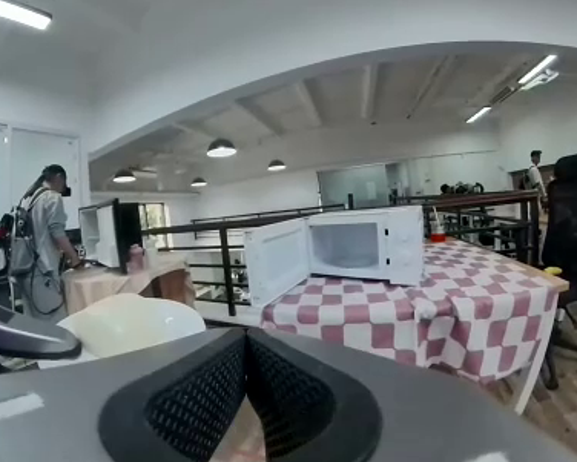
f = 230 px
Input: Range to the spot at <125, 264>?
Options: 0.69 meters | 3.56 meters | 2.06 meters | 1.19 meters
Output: 1.19 meters
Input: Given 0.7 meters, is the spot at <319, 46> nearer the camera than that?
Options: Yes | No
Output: No
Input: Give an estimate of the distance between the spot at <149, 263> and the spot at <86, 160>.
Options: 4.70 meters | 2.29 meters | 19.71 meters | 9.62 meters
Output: 2.29 meters
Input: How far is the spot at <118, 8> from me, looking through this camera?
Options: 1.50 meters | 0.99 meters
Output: 1.50 meters
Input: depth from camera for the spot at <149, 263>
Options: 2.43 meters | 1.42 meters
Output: 1.42 meters
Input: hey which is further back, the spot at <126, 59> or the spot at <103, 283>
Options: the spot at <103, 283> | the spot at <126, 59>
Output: the spot at <126, 59>
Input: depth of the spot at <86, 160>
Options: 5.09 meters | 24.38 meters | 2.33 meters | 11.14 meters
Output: 2.33 meters
